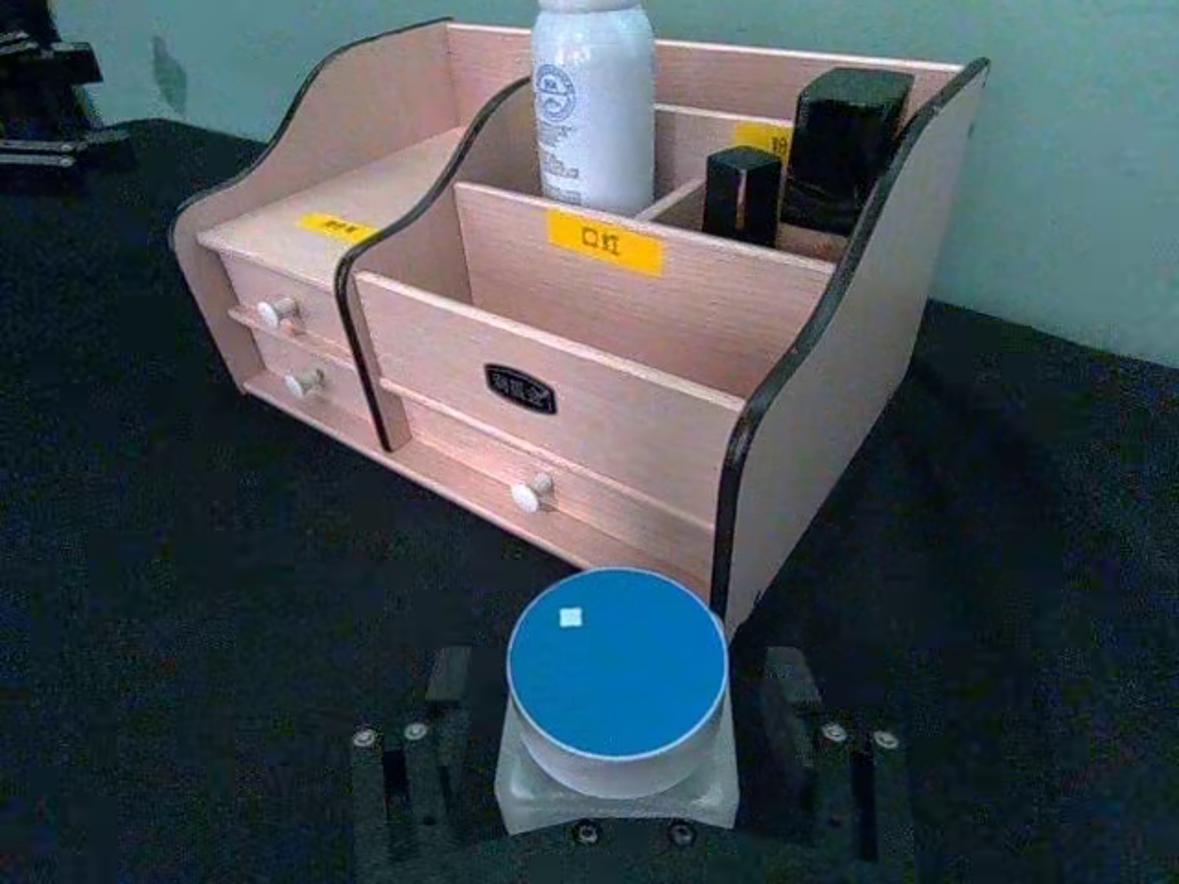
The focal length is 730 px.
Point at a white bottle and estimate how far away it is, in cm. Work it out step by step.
Pixel: (592, 45)
Endpoints: (536, 107), (653, 107)
Size in the image = 653 - 536 = 117 px
True size ~ 4.2 cm
Distance from the camera = focal length * true size / size in the image = 730 * 4.2 / 117 = 26.2 cm
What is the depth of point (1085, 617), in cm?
23.8
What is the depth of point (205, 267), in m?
0.33
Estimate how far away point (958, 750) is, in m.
0.21
